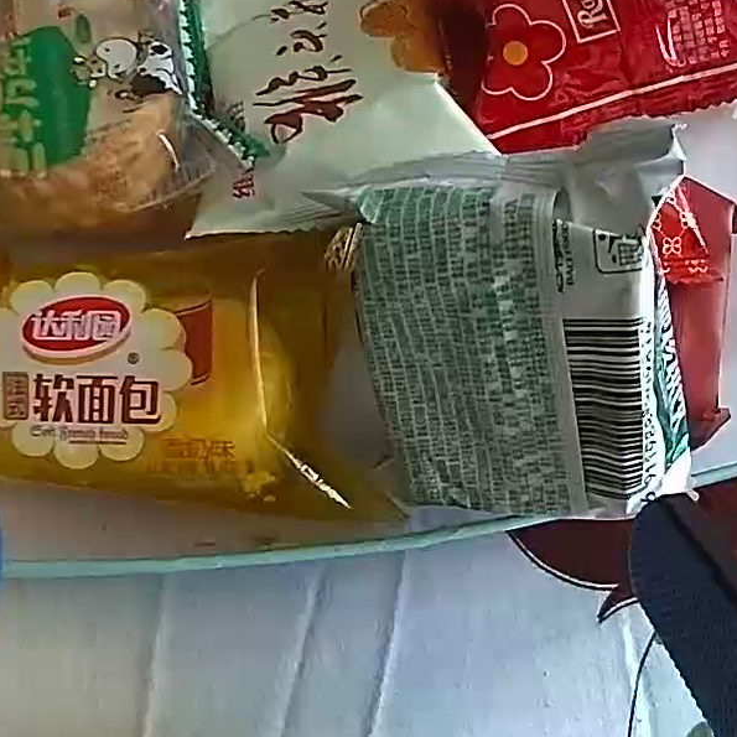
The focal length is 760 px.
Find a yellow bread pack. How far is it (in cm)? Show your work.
Pixel: (174, 375)
Opposite edges: (131, 253), (131, 493)
Apparent span = 493 - 253 = 240 px
Physical span: about 4.5 cm
Depth = focal length * physical span / apparent span = 760 * 4.5 / 240 = 14.2 cm
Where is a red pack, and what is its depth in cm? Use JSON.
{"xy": [580, 17], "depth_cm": 14.0}
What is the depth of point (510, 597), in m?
0.151
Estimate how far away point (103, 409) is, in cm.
13.5
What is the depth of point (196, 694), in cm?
14.4
